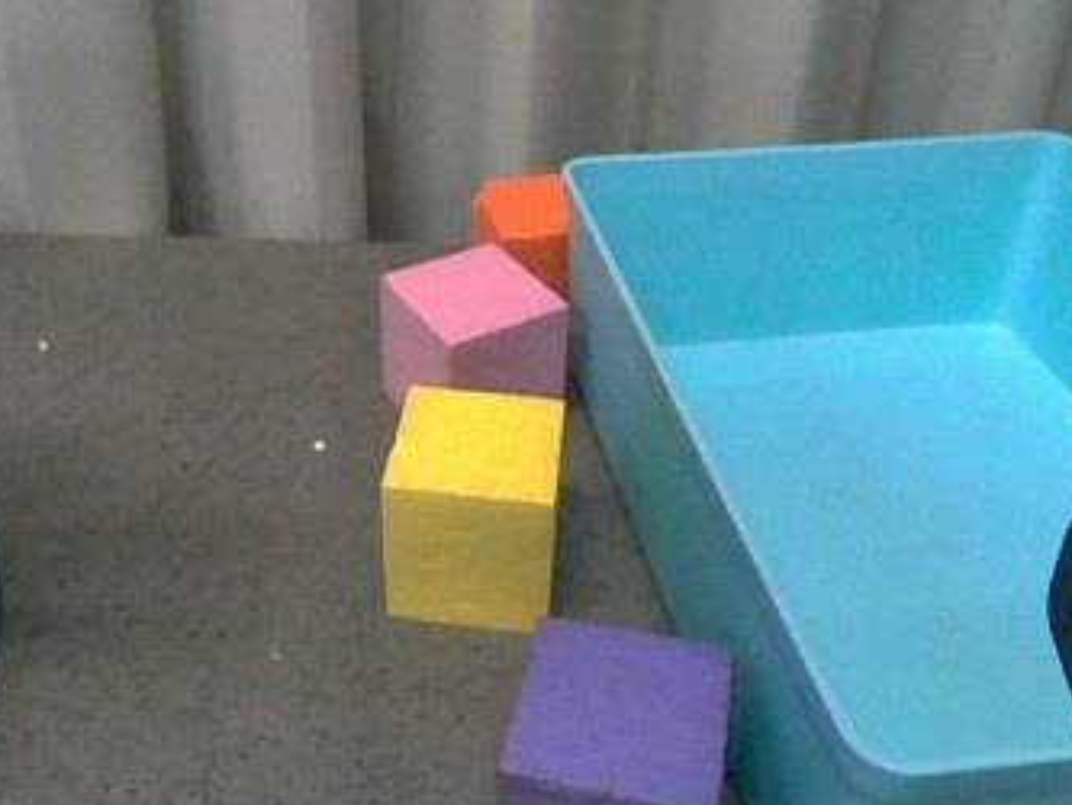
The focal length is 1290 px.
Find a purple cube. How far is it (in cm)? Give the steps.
Position in the image: (619, 735)
Edge pixels: (499, 775), (724, 792)
Apparent size = sqrt((724 - 499)^2 + (792 - 775)^2) = 226 px
Actual size: about 5.9 cm
Depth = focal length * actual size / apparent size = 1290 * 5.9 / 226 = 33.7 cm
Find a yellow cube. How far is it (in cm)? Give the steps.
Position in the image: (468, 494)
Edge pixels: (459, 622), (480, 394)
Apparent size = sqrt((480 - 459)^2 + (622 - 394)^2) = 229 px
Actual size: about 8.2 cm
Depth = focal length * actual size / apparent size = 1290 * 8.2 / 229 = 46.2 cm
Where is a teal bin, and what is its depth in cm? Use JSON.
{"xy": [867, 365], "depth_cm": 60.5}
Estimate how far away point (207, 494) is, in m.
0.530
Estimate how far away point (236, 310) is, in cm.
65.6
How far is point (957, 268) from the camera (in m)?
0.616
